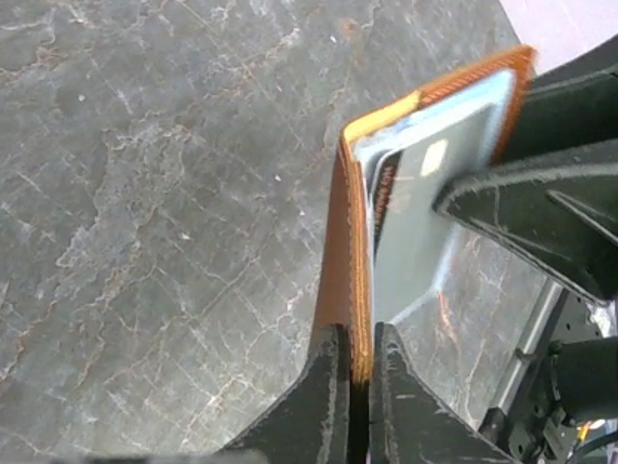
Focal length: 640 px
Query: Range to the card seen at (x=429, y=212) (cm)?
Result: 20.6 cm
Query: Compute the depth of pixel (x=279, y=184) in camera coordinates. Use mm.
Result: 359 mm
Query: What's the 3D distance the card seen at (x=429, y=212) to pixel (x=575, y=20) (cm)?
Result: 52.9 cm
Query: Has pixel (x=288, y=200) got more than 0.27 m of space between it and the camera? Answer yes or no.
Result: yes
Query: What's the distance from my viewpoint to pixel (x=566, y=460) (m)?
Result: 0.466 m
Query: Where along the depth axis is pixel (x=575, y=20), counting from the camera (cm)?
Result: 63.3 cm
